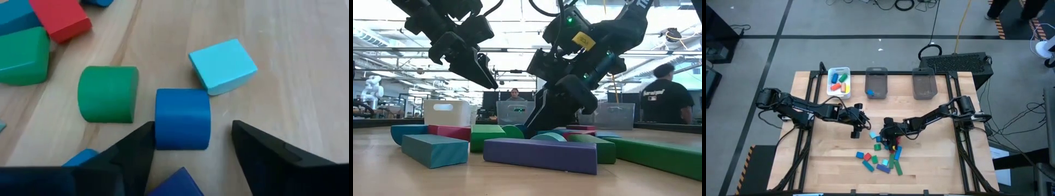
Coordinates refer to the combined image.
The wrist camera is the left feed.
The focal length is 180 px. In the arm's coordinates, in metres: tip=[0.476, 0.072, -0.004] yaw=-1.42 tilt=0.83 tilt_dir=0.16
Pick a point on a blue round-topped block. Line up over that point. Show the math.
Blue round-topped block: pixel (182, 118)
Where the gripper would land: (192, 128)
Gap right in the picture ≈ -0.006 m
Gap up in the picture ≈ 0.000 m
Picture right, in the arm's axes = (cos(yaw), sin(yaw)) = (cos(-1.42), sin(-1.42)) = (0.150, -0.989)
Picture up, in the arm's axes = (-sin(yaw), cos(yaw)) = (0.989, 0.150)
Move = gap right × picture right + gap up × picture up = -0.006 × (0.150, -0.989) + 0.000 × (0.989, 0.150) = (-0.001, 0.006) m
Goal = tip + move = (0.476, 0.072) + (-0.001, 0.006) = (0.475, 0.078) m
Length of the move = √((-0.001)² + 0.006²) = 0.006 m
Lined up already (within 0.02 m)? 0.006 < 0.02, so yes
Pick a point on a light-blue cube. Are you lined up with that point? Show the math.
Light-blue cube: pixel (223, 65)
Where the gripper would land: (192, 128)
Gap right in the picture ≈ 0.021 m
Gap up in the picture ≈ 0.035 m
Picture right, in the arm's axes = (cos(yaw), sin(yaw)) = (cos(-1.42), sin(-1.42)) = (0.150, -0.989)
Picture up, in the arm's axes = (-sin(yaw), cos(yaw)) = (0.989, 0.150)
Move = gap right × picture right + gap up × picture up = 0.021 × (0.150, -0.989) + 0.035 × (0.989, 0.150) = (0.038, -0.016) m
Goal = tip + move = (0.476, 0.072) + (0.038, -0.016) = (0.514, 0.056) m
Length of the move = √(0.038² + (-0.016)²) = 0.041 m
Lined up (within 0.02 m)? 0.041 ≥ 0.02, so no
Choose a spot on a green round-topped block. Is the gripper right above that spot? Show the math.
Green round-topped block: pixel (107, 101)
Where the gripper would land: (192, 128)
Gap right in the picture ≈ -0.049 m
Gap up in the picture ≈ 0.011 m
Picture right, in the arm's axes = (cos(yaw), sin(yaw)) = (cos(-1.42), sin(-1.42)) = (0.150, -0.989)
Picture up, in the arm's axes = (-sin(yaw), cos(yaw)) = (0.989, 0.150)
Move = gap right × picture right + gap up × picture up = -0.049 × (0.150, -0.989) + 0.011 × (0.989, 0.150) = (0.004, 0.050) m
Goal = tip + move = (0.476, 0.072) + (0.004, 0.050) = (0.480, 0.122) m
Length of the move = √(0.004² + 0.050²) = 0.050 m
Lined up (within 0.02 m)? 0.050 ≥ 0.02, so no
